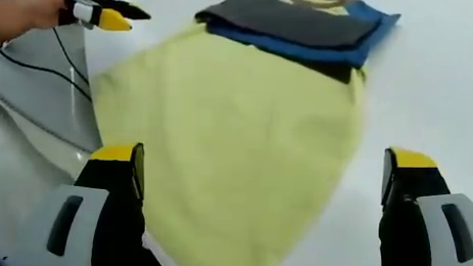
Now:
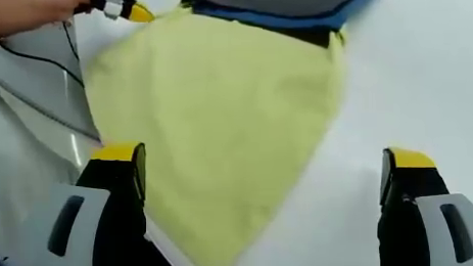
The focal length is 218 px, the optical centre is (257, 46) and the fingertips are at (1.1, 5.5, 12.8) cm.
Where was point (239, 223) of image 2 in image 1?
[253, 263]
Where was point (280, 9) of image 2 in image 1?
[299, 36]
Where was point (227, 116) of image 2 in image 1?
[243, 154]
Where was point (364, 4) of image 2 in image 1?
[385, 35]
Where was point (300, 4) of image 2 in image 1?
[320, 32]
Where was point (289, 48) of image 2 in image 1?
[308, 82]
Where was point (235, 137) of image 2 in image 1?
[251, 178]
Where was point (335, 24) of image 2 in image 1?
[357, 59]
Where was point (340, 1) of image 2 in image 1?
[362, 32]
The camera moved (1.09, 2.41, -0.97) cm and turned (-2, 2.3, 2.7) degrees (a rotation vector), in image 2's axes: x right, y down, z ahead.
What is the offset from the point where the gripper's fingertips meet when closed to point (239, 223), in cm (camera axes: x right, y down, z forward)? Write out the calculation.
Match in image 1: (253, 263)
Lens distortion: too large to triangulate
Depth ≈ 9.8 cm
Right of the camera ≈ -1.0 cm
Down from the camera ≈ 10.5 cm
From the fingertips = (right, down, depth) - fingertips = (-1.0, 10.5, 9.8) - (1.1, 5.5, 12.8) = (-2.1, 5.0, -3.0) cm
Is that point where the fingertips would close? no
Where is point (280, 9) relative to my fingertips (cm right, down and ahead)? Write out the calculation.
Match in image 1: (299, 36)
Lens distortion: small
Corrected for the turn = (299, 36) rotated by (2, -2.3, -2.7) degrees = (289, 27)
Shift in y = 27 - 9 = 18 px
Pixels from centre = 27 - 46 = -19 px
Depth = (focal length × move down - pixels from centre × move ahead) / shift = (218 × 2.41 - (-19) × (-0.97)) / 18 = (525.38 - 18.43) / 18 = 506.95 / 18 = 28.2 cm
Right of the camera = (x - centre x) × depth / focal length = (280 - 257) × 28.2 / 218 = 3.0 cm
Down from the camera = (y - centre y) × depth / focal length = (9 - 46) × 28.2 / 218 = -4.8 cm
From the fingertips = (right, down, depth) - fingertips = (3.0, -4.8, 28.2) - (1.1, 5.5, 12.8) = (1.9, -10.3, 15.4) cm
Is that point where the fingertips would close? no
